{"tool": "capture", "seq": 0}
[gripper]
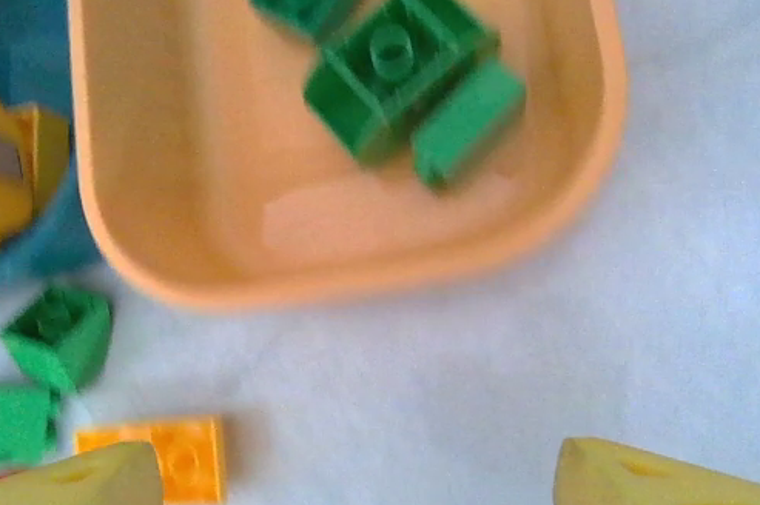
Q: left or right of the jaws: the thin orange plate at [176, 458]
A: left
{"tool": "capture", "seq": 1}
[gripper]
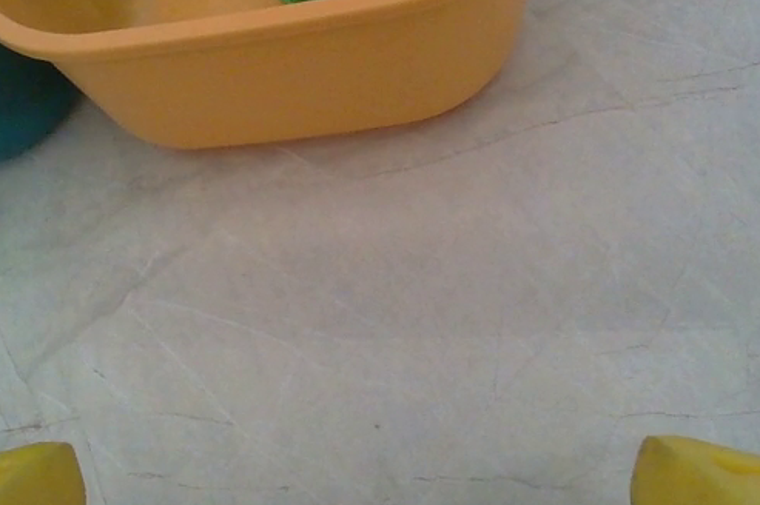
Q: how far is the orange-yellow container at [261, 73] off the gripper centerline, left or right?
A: 0.9 inches left
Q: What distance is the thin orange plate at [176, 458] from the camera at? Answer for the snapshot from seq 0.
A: roughly 8.9 inches
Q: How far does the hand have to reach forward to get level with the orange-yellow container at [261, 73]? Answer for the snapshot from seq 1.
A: roughly 3.5 inches
